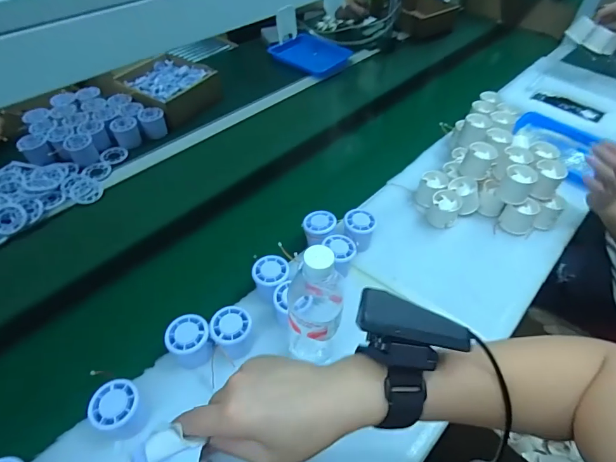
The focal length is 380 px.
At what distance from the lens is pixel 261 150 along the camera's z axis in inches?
44.17

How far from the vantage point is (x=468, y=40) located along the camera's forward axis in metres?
1.411

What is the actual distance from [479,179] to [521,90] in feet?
1.630

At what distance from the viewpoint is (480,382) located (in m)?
0.249

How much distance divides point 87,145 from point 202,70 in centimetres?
36.6

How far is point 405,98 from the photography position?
57.23 inches

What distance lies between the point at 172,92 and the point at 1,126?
1.298 feet

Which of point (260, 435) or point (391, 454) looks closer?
point (260, 435)

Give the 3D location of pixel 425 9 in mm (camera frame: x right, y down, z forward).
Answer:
(434, -820, 1403)

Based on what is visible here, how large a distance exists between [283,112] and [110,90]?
467 millimetres

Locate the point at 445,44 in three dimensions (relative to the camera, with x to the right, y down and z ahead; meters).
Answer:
(0.510, -0.693, 1.406)

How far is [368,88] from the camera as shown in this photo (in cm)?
134.1

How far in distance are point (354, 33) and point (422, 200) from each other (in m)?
0.782

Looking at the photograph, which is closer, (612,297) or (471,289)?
(471,289)

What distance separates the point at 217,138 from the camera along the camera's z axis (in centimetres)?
101.6

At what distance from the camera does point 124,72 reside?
1.014 metres

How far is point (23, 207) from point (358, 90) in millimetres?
1042

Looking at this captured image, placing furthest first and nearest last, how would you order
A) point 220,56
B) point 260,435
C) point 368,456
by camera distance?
point 220,56, point 368,456, point 260,435

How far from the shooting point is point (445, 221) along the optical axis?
2.348ft

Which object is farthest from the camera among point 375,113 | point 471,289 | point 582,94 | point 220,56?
point 375,113

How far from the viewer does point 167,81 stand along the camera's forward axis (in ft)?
3.299

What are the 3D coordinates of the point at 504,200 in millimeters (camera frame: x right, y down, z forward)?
(368, -57, 712)

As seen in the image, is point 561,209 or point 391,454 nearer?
point 391,454
